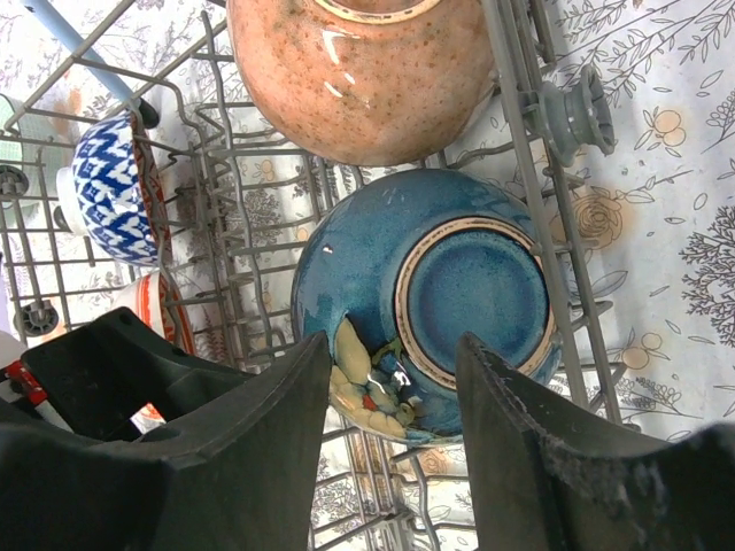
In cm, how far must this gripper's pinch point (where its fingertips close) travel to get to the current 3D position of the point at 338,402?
5.5

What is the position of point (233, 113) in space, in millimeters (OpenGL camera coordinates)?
(-101, 123, -382)

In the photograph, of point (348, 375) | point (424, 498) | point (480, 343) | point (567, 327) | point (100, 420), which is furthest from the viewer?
point (424, 498)

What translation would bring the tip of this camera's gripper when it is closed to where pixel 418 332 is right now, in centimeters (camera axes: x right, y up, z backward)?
(1.0, 0.1, -1.4)

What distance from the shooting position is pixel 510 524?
76mm

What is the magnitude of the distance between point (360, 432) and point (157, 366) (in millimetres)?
140

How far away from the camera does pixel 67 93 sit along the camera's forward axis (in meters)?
0.545

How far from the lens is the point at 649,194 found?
215 mm

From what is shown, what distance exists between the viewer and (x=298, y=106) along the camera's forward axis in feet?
0.665

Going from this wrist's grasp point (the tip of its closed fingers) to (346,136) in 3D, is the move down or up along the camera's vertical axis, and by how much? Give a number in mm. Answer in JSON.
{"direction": "up", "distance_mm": 78}

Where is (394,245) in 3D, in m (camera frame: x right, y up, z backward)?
(0.010, 0.010, -0.171)

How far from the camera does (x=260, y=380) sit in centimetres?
10.3

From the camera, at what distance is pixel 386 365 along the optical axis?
169mm

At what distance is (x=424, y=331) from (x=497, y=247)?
1.56 inches

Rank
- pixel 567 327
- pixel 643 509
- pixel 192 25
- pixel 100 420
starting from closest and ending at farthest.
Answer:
pixel 643 509 < pixel 567 327 < pixel 100 420 < pixel 192 25

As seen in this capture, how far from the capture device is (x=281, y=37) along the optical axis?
0.616 feet

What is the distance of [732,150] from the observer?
0.195m

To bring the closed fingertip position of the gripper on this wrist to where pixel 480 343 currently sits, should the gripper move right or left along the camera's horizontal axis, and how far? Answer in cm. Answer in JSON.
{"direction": "right", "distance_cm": 2.2}

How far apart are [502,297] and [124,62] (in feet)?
1.486

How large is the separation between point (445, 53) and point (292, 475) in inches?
6.23

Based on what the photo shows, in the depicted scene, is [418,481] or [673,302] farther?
[418,481]

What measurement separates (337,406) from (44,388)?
0.420 ft

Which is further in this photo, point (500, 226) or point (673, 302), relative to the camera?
point (673, 302)

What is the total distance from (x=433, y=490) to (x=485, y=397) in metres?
0.229

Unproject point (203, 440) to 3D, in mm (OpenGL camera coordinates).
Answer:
(-23, -23, -71)

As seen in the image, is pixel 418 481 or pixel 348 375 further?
pixel 418 481

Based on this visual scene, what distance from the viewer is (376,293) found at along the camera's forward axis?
0.548ft
